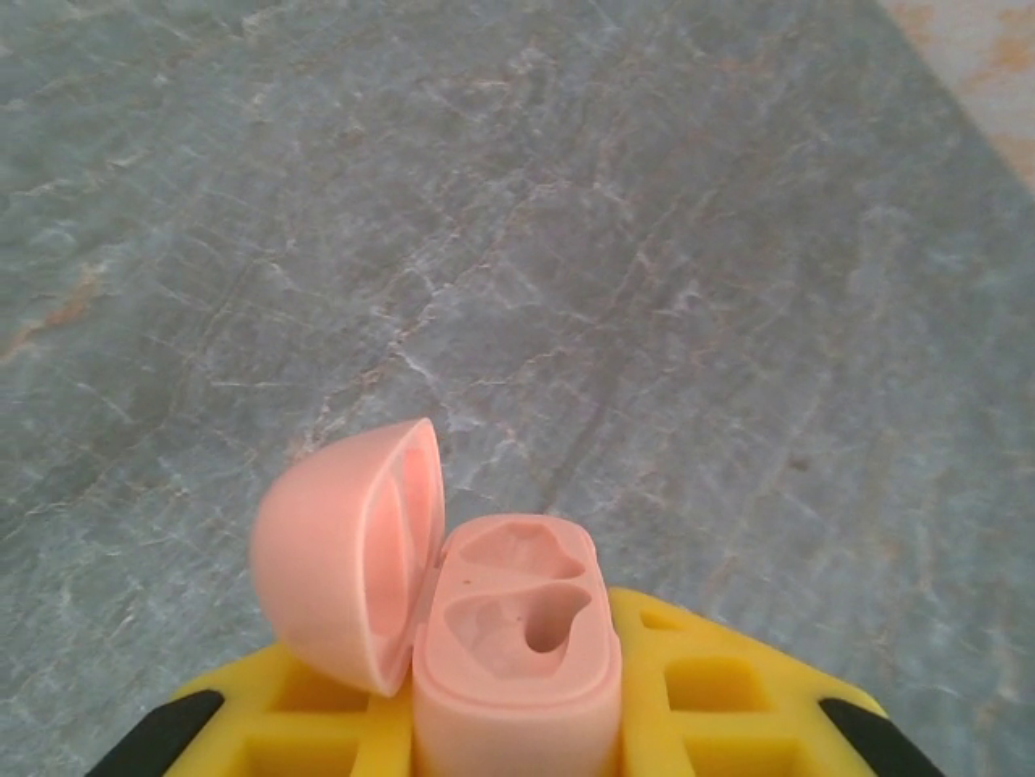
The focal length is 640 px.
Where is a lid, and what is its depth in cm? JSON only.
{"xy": [350, 525], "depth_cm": 5.9}
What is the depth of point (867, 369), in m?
0.36
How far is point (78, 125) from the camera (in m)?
0.25
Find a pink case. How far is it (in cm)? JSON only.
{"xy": [497, 615], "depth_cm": 6.9}
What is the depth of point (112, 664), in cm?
19.7
